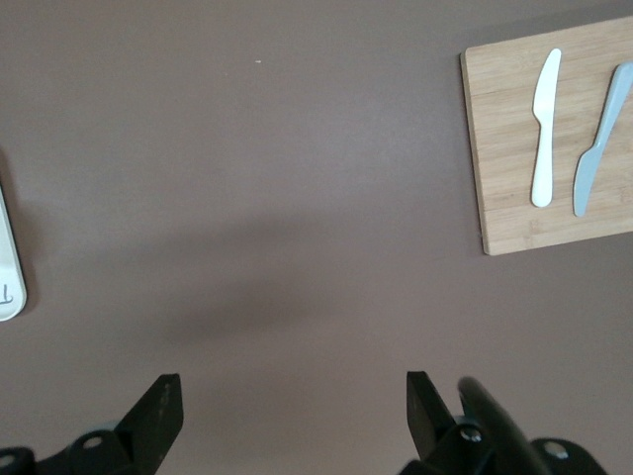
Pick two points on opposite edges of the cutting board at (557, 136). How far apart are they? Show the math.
Physical size ≈ 23.6 cm
Edge pixels: (545, 34), (571, 240)
Size in the image = sqrt((571 - 545)^2 + (240 - 34)^2) = 208 px
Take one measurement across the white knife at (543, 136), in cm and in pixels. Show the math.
Physical size ≈ 16.9 cm
Edge pixels: (539, 206), (549, 54)
Size in the image = sqrt((549 - 539)^2 + (206 - 54)^2) = 152 px
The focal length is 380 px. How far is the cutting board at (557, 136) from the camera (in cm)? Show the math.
Depth = focal length * physical size / size in the image = 380 * 23.6 / 208 = 43.1 cm
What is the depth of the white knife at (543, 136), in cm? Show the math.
Depth = focal length * physical size / size in the image = 380 * 16.9 / 152 = 42.2 cm
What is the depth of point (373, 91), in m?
0.440
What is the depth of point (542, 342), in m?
0.486
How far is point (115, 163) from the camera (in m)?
0.449
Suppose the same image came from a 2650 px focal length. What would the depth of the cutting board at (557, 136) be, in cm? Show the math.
Depth = focal length * physical size / size in the image = 2650 * 23.6 / 208 = 300.7 cm
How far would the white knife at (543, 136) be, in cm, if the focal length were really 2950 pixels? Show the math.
Depth = focal length * physical size / size in the image = 2950 * 16.9 / 152 = 328.0 cm
